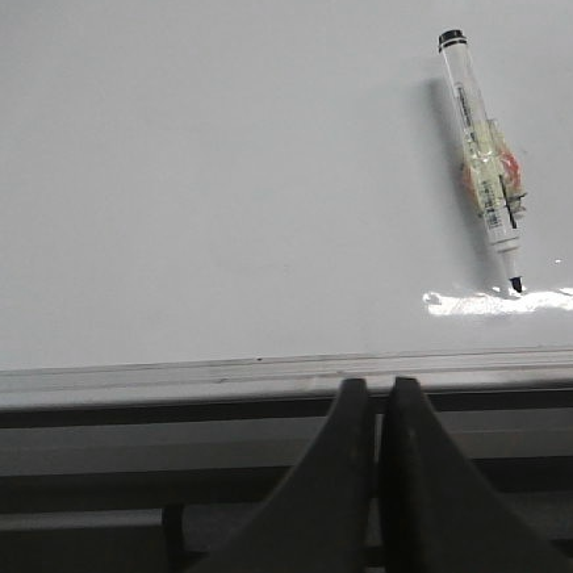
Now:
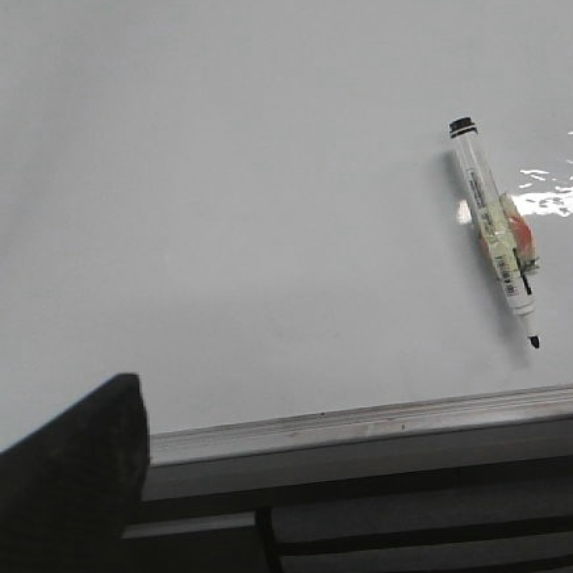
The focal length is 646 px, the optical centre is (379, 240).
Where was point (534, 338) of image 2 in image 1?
[515, 280]
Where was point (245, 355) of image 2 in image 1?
[176, 282]
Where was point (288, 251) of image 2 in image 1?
[243, 170]
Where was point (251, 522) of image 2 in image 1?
[157, 520]
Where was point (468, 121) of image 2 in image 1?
[458, 33]
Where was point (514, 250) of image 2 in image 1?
[500, 177]
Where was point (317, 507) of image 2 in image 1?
[240, 505]
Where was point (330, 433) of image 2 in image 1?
[266, 382]
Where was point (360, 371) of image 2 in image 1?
[310, 312]
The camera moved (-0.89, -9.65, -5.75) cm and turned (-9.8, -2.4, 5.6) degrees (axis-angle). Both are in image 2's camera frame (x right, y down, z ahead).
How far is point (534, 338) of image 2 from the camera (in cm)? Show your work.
Same point in image 1: (515, 280)
Lens distortion: small
Without the rotation = (515, 280) rotated by (9.8, 2.4, -5.6) degrees = (542, 154)
Disparity in y = 154 - 338 = -184 px
Pixels from centre = 154 - 240 = -86 px
Depth = (focal length * move down - pixels from centre * move ahead) / disparity = (646 * (-9.65) - (-86) * (-5.75)) / (-184) = (-6233.9 - 494.5) / (-184) = -6728.4 / (-184) = 36.6 cm
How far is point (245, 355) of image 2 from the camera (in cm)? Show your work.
Same point in image 1: (176, 282)
Lens distortion: small
Without the rotation = (176, 282) rotated by (9.8, 2.4, -5.6) degrees = (205, 190)
Disparity in y = 190 - 355 = -165 px
Pixels from centre = 190 - 240 = -50 px
Depth = (focal length * move down - pixels from centre * move ahead) / disparity = (646 * (-9.65) - (-50) * (-5.75)) / (-165) = (-6233.9 - 287.5) / (-165) = -6521.4 / (-165) = 39.5 cm
